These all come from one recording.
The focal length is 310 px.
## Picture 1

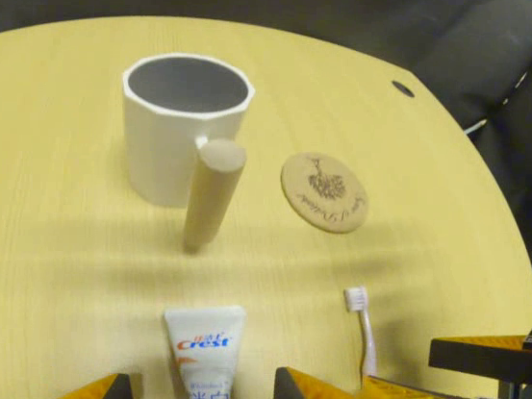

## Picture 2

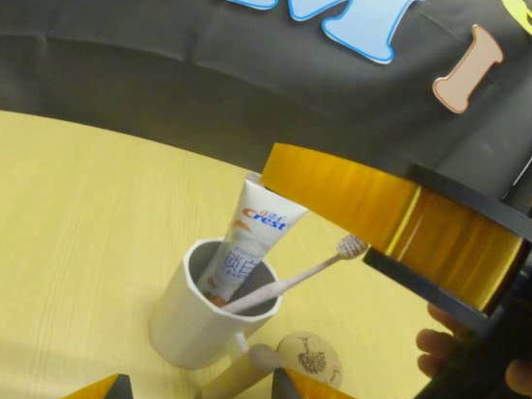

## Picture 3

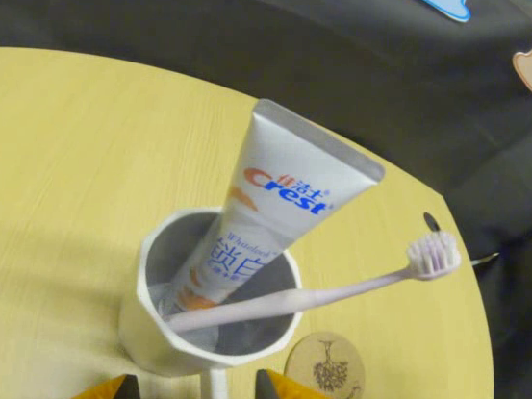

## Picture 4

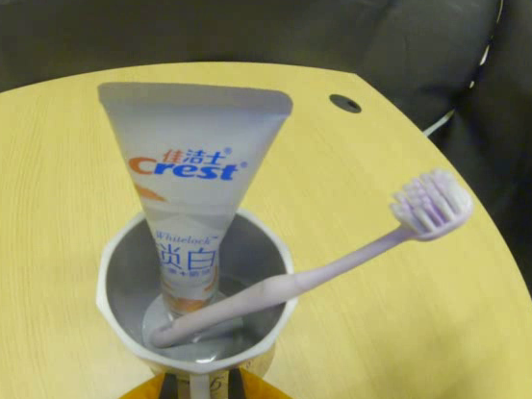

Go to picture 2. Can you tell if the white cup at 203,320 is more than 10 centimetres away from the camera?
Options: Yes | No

Yes

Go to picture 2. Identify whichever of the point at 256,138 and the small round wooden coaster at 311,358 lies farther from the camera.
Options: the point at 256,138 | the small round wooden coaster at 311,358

the point at 256,138

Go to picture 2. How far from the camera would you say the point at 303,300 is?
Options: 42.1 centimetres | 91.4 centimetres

42.1 centimetres

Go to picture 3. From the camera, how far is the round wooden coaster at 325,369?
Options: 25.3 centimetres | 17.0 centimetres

25.3 centimetres

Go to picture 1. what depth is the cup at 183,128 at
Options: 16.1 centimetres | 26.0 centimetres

16.1 centimetres

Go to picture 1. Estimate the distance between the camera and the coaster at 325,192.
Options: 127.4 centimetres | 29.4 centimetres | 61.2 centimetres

29.4 centimetres

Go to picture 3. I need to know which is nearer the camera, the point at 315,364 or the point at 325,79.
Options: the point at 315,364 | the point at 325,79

the point at 315,364

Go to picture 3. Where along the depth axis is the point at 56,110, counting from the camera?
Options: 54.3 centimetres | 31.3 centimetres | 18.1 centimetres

31.3 centimetres

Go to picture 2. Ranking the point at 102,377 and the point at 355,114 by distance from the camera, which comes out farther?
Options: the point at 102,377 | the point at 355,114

the point at 355,114

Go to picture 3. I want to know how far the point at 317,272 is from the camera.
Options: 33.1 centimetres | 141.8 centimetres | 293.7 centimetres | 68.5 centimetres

33.1 centimetres

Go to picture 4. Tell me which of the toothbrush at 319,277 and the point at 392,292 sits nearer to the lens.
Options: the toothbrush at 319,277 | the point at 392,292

the toothbrush at 319,277

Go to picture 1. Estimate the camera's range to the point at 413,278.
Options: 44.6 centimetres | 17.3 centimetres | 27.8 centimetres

27.8 centimetres

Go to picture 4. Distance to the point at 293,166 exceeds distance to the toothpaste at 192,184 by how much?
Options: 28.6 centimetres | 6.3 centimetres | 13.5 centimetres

28.6 centimetres

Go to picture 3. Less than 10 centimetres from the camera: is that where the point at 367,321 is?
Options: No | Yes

No

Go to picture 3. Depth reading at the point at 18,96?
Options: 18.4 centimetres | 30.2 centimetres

30.2 centimetres

